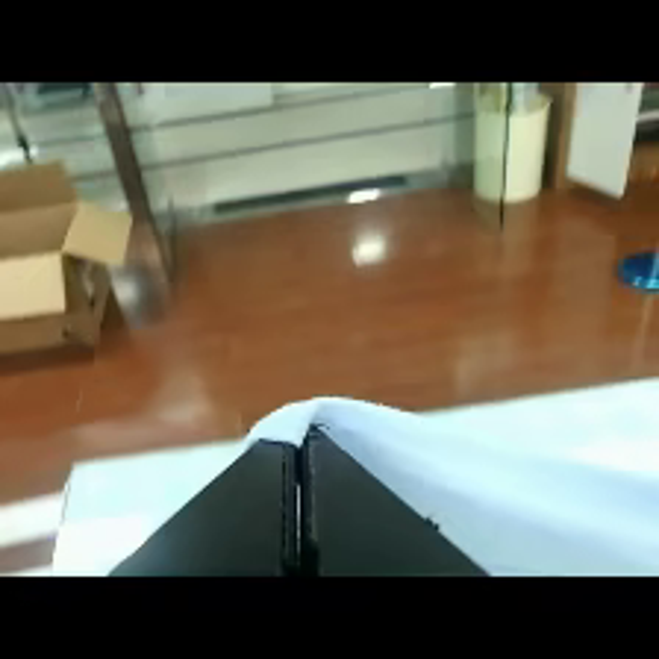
1. Guess how far point (375, 151) is from the lens. Measure in feet. Tell me briefly.
That's 4.8 feet.
2. Guess how far point (383, 175) is from the lens. Measure in feet. Tell me briefly.
That's 4.9 feet.
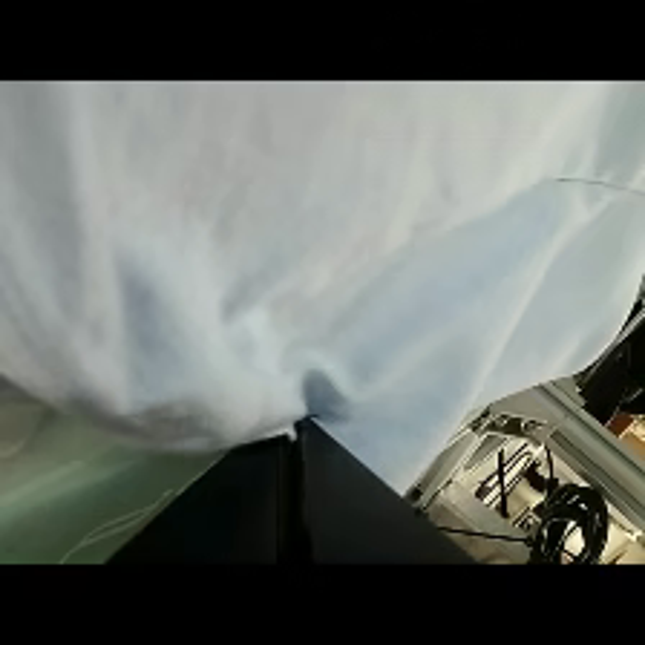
3. Guess how far point (459, 447) is from the lens. Measure in feet. Tell me briefly.
That's 1.3 feet.
4. Guess how far point (577, 465) is from the lens. Measure in feet. Tell me briefly.
That's 1.1 feet.
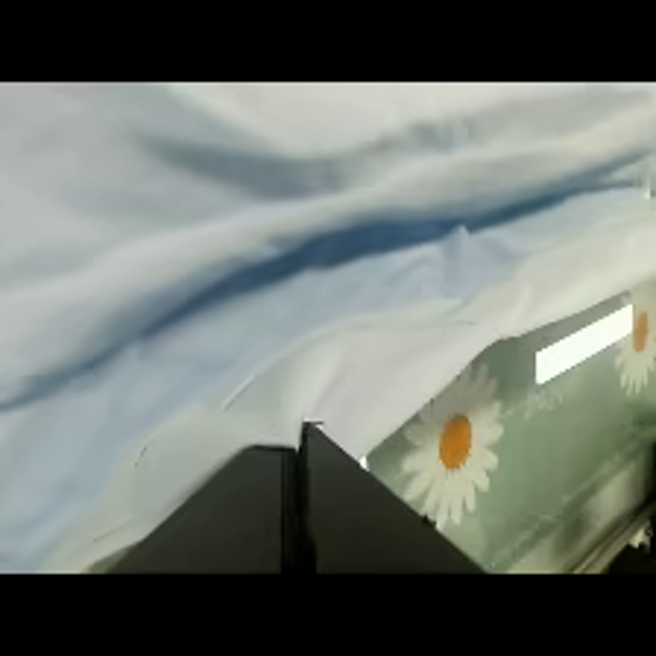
5. Guess how far point (144, 203) is from the lens. Measure in feet. Tell me briefly.
That's 1.0 feet.
6. Guess how far point (71, 344) is from the lens. Measure in feet. Tell me briefly.
That's 1.0 feet.
